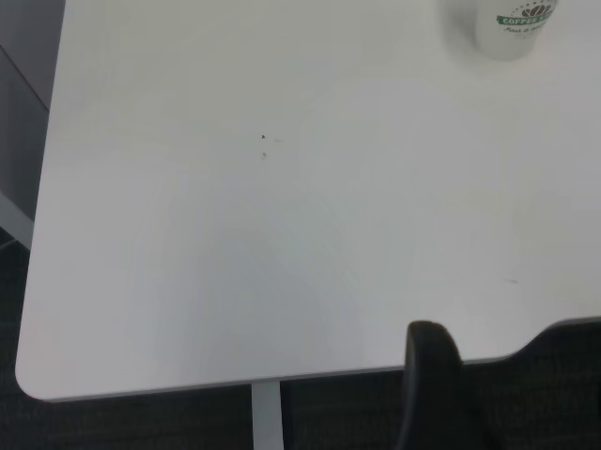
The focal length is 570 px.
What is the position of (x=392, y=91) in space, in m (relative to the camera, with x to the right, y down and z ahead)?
(0.087, -0.143, 0.587)

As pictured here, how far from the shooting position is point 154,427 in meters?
1.301

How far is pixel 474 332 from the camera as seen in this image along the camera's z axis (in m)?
0.477

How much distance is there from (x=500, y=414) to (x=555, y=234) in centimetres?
85.9

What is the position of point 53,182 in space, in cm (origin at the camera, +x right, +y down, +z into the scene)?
(-24.7, -4.8, 56.4)

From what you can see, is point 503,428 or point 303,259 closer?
point 303,259

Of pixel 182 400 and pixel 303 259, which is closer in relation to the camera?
pixel 303 259

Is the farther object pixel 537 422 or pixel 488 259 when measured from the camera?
pixel 537 422

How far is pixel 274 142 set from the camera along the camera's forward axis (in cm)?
56.9

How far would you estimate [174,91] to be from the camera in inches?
23.75

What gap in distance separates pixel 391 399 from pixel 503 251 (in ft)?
2.812

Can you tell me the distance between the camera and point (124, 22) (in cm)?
64.8

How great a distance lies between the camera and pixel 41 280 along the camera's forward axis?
0.520 meters

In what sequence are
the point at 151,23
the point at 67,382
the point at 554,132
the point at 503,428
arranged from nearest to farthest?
the point at 67,382 < the point at 554,132 < the point at 151,23 < the point at 503,428

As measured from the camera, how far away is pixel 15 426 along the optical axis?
1.321 m

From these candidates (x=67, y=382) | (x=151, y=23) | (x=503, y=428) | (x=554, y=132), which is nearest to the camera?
(x=67, y=382)

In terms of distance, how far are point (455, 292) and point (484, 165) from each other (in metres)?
0.132

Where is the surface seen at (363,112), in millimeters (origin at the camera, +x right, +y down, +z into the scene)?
(57, -121, 578)

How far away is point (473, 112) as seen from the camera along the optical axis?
1.870 ft

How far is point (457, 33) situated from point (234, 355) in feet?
1.332

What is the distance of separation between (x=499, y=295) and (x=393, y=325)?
93mm

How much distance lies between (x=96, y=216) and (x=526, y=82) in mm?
441

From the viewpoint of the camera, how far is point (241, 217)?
0.535m
